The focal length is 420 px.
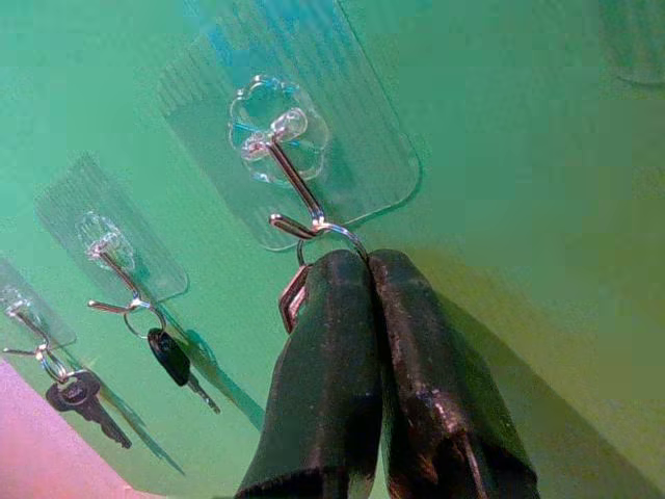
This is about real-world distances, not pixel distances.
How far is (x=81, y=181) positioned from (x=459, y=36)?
128 millimetres

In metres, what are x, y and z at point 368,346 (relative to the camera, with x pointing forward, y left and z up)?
(0.067, -0.006, -0.016)

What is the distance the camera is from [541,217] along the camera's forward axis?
8.4 centimetres

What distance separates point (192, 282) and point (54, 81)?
0.073 metres

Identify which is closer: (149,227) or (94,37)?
(94,37)

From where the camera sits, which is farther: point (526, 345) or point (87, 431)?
point (87, 431)

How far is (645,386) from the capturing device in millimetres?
93

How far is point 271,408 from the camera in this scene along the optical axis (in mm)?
63

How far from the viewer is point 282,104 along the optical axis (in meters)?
0.096

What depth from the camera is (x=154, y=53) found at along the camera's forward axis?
0.103 metres

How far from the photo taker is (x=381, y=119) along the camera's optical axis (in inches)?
3.47

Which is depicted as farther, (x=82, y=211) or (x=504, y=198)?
(x=82, y=211)

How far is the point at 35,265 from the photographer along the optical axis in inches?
7.36

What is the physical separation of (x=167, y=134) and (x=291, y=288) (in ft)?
0.179

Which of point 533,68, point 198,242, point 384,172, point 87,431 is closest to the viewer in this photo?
point 533,68

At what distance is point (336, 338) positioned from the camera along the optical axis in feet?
0.217

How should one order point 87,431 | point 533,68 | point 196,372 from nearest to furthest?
point 533,68
point 196,372
point 87,431

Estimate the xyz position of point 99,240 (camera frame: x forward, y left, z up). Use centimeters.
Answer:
(15.5, 8.7, 0.1)

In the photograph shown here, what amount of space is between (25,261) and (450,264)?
190 mm

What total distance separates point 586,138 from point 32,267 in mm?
217

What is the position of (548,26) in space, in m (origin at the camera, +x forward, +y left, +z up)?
(0.069, -0.035, 0.036)

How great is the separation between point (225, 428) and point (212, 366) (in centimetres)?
4.1

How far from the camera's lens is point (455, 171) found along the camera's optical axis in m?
0.087
